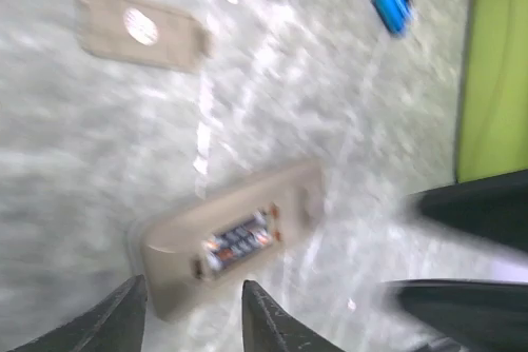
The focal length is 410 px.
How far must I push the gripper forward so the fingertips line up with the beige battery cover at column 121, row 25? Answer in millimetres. 90 millimetres forward.
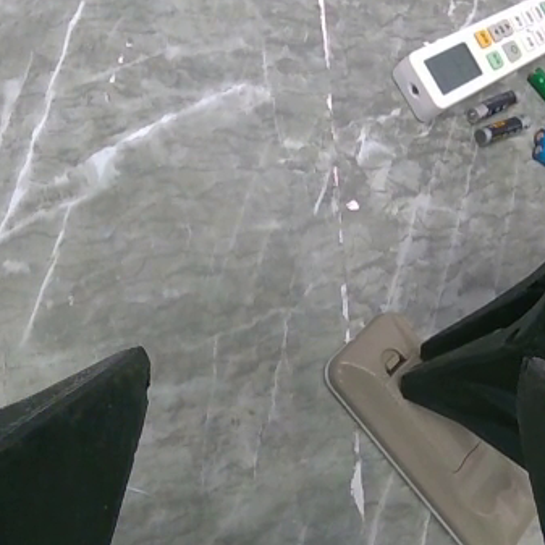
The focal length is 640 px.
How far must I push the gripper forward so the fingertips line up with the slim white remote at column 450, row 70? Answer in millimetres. 239 millimetres forward.
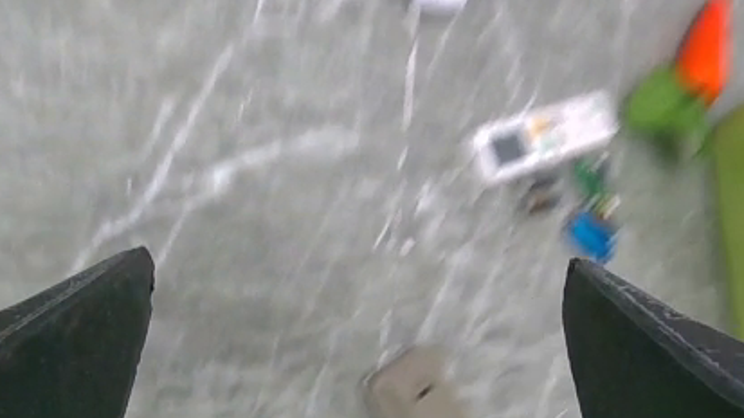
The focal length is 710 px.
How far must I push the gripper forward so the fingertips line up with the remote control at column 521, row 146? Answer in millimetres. 244 millimetres forward.
